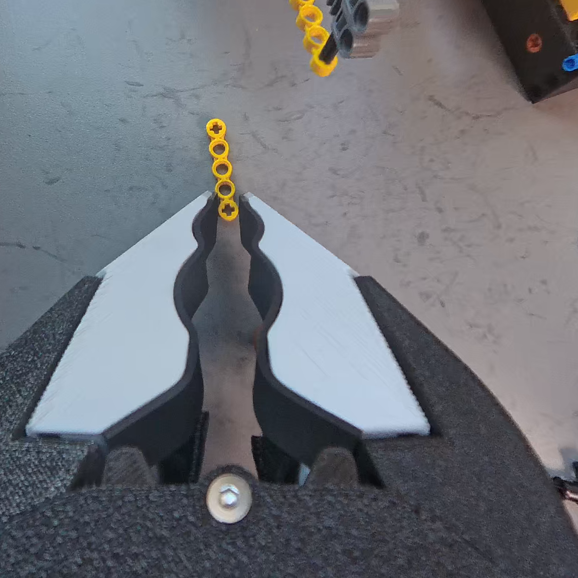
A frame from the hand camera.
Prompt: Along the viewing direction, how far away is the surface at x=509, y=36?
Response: 16.2 centimeters

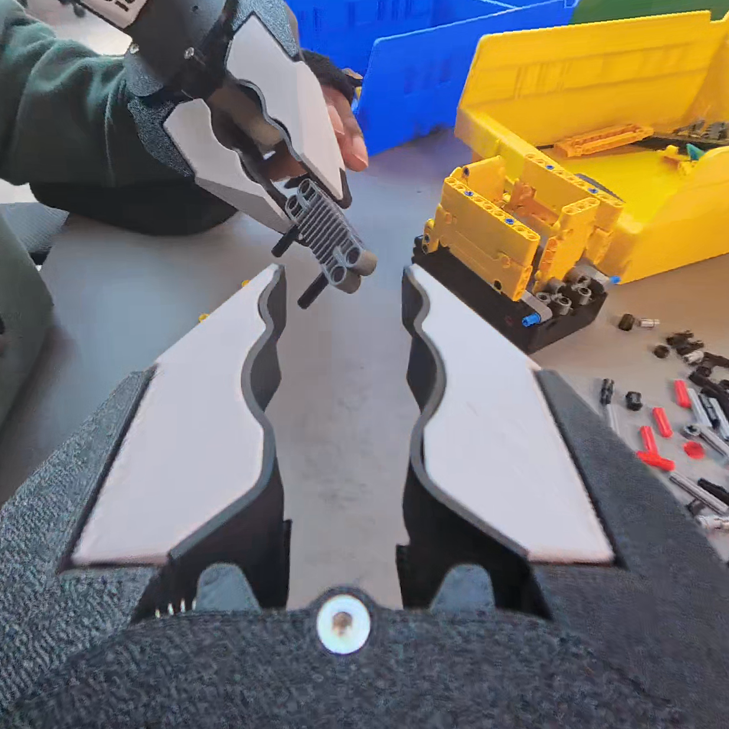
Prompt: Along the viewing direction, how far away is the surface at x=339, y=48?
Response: 53.2 centimeters

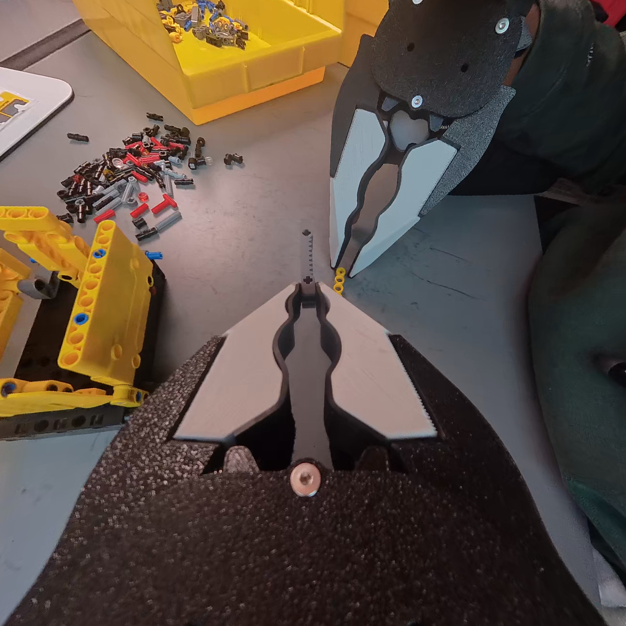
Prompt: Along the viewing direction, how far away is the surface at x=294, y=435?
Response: 15.8 centimeters

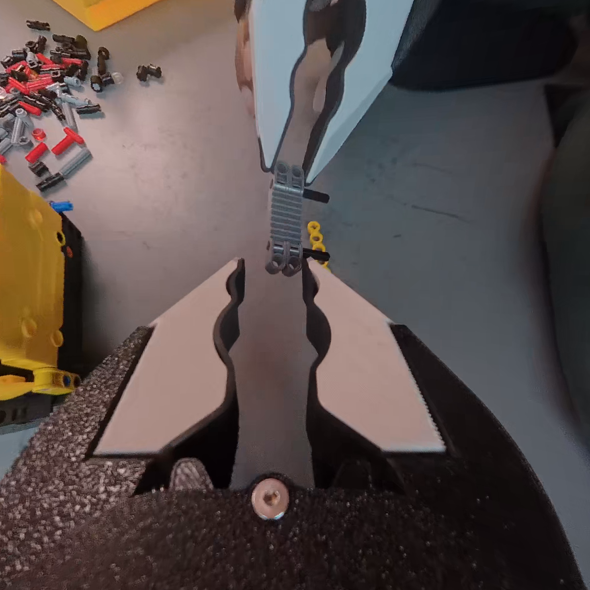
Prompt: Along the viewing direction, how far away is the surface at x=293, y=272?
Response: 15.2 centimeters

